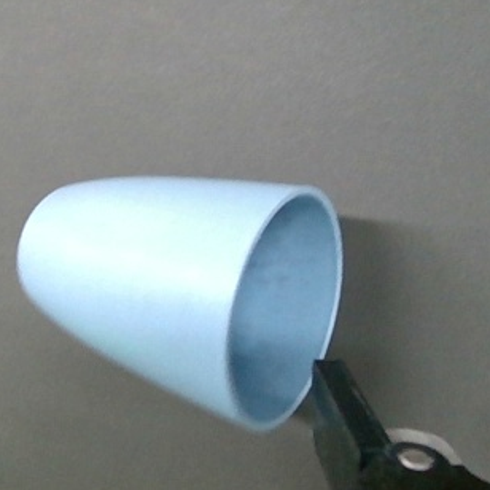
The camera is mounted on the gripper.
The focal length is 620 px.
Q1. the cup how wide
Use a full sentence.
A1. The physical width of the cup comes out to 7.0cm.

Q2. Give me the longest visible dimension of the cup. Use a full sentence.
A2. At its longest, the cup measures roughly 11.8cm.

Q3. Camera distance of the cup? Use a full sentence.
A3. The camera is separated from the cup by 17.6cm.

